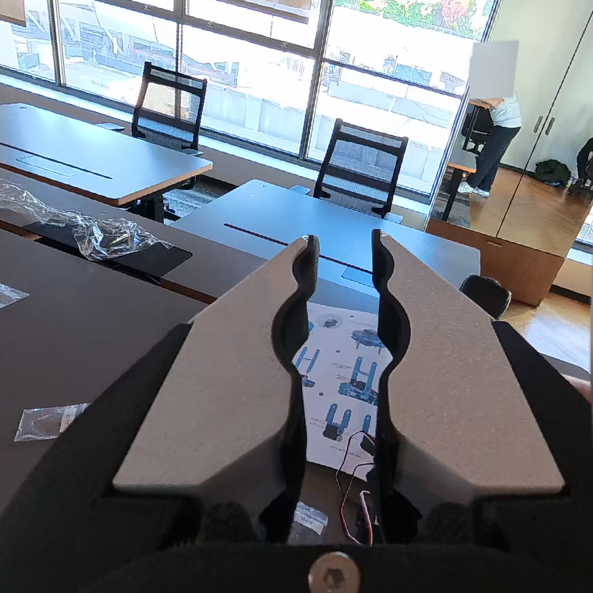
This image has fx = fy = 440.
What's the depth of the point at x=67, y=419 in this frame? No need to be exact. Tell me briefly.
Approximately 0.5 meters.
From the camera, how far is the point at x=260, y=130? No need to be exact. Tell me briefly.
Close to 3.8 meters.
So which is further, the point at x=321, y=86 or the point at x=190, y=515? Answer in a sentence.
That would be the point at x=321, y=86.
